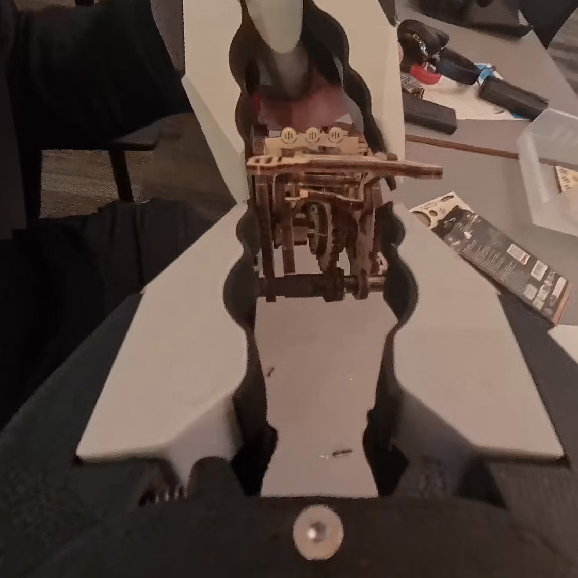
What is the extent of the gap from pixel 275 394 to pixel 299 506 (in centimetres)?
40.9

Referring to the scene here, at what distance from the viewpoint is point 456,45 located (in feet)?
3.129

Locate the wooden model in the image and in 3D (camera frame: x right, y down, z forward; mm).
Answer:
(317, 220), at (11, -25, 145)

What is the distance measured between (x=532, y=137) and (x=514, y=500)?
85.4 centimetres

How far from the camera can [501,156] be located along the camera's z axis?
0.746 metres

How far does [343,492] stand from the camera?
41.7 cm

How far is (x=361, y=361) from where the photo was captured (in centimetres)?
48.9

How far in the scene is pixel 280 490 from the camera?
0.412m

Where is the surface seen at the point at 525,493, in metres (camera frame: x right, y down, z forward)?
(0.033, 0.028, 0.058)

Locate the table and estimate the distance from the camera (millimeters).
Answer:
(470, 134), 762 millimeters

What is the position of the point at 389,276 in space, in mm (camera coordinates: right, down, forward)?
(27, -4, 108)

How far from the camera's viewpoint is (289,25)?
188mm

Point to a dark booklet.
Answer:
(502,256)

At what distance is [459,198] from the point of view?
0.665 metres

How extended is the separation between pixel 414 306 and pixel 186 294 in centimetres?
5.0

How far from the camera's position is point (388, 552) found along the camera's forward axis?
0.166 feet
